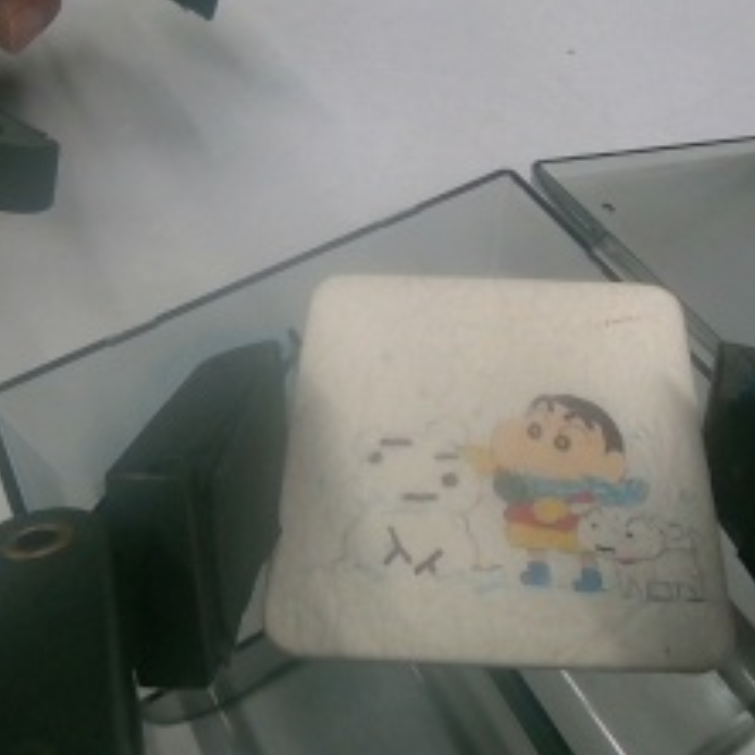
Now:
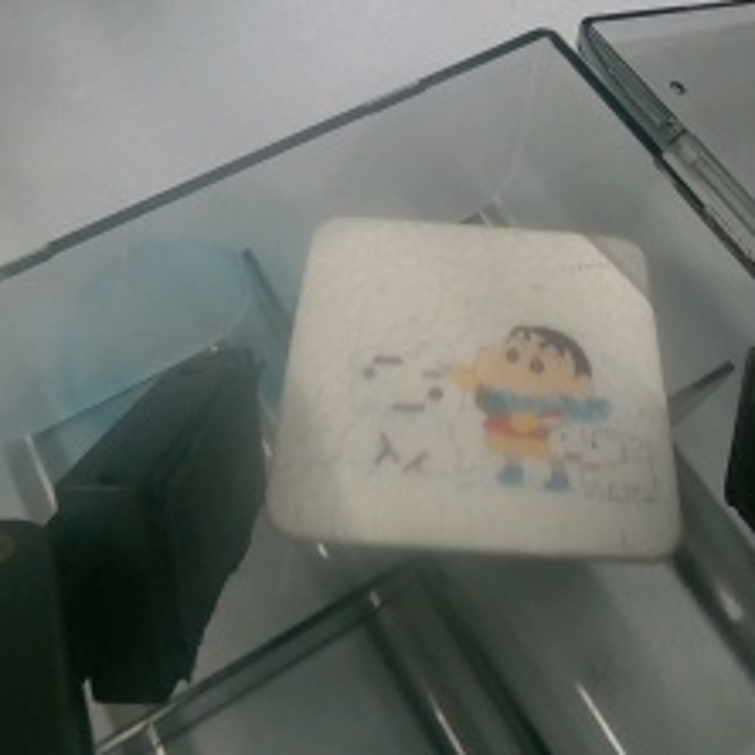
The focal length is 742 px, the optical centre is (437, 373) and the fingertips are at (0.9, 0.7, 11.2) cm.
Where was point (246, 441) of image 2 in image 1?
[278, 442]
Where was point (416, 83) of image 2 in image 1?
[412, 207]
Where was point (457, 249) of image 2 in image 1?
[470, 308]
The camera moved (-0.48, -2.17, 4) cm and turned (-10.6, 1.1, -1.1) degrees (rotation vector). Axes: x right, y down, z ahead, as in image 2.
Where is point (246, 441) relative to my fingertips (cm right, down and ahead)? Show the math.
Match in image 1: (278, 442)
Lens distortion: small
Without the rotation = (278, 442) rotated by (10.6, -1.1, 1.1) degrees = (263, 301)
Parallax in y = 301 - 441 = -140 px
Pixels from centre = 301 - 373 = -72 px
Depth = (focal length * move down - pixels from centre * move ahead) / parallax = (742 * (-2.17) - (-72) * 4) / (-140) = (-1610.14 - (-288)) / (-140) = -1322.14 / (-140) = 9.4 cm
Right of the camera = (x - centre x) * depth / focal length = (246 - 437) * 9.4 / 742 = -2.4 cm
Down from the camera = (y - centre y) * depth / focal length = (441 - 373) * 9.4 / 742 = 0.9 cm
Offset = (right, down, depth) - fingertips = (-2.4, 0.9, 9.4) - (0.9, 0.7, 11.2) = (-3.3, 0.2, -1.8) cm
Is that point where the fingertips would close? maybe
